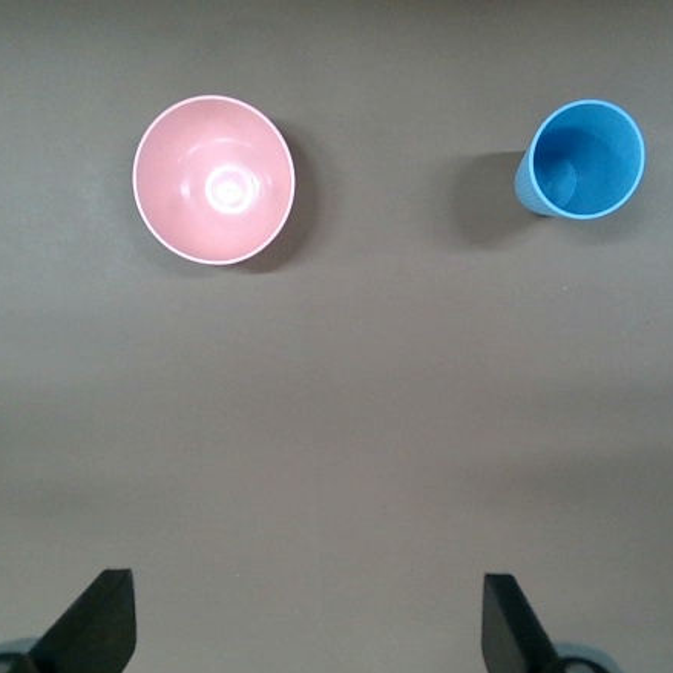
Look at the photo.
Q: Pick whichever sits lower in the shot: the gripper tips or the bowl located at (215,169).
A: The gripper tips.
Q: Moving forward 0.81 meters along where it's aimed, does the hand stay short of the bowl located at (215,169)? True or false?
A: False.
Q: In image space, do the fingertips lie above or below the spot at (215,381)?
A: Below.
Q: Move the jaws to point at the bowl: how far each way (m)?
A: Left 0.108 meters / up 0.195 meters.
